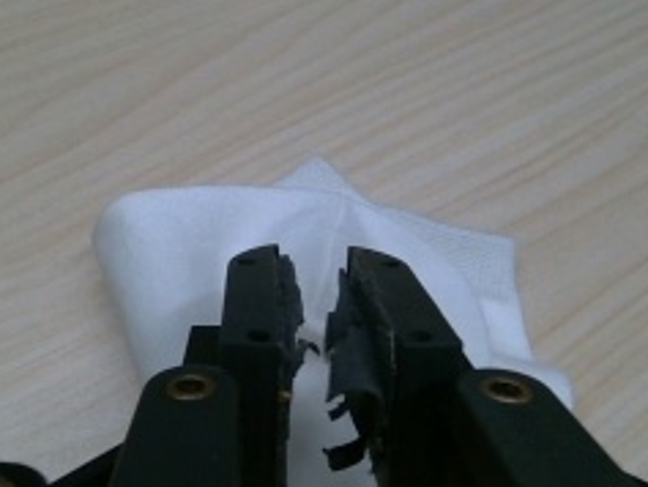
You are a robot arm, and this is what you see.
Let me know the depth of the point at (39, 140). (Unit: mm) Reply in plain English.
I'd estimate 177 mm.
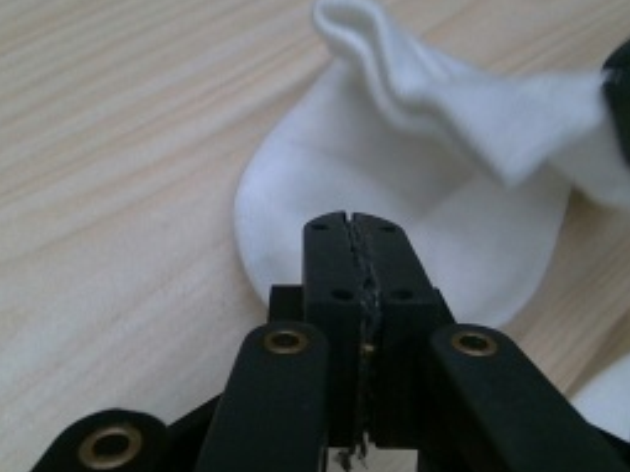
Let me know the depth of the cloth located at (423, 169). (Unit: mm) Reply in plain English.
I'd estimate 145 mm.
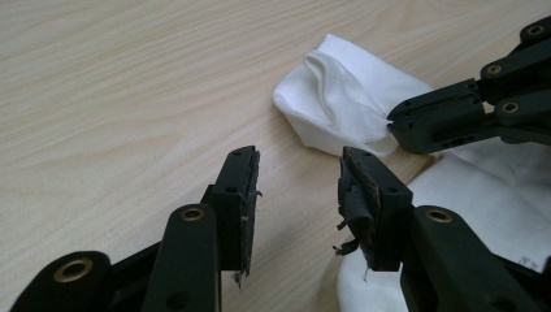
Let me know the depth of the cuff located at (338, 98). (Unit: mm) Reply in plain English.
I'd estimate 155 mm.
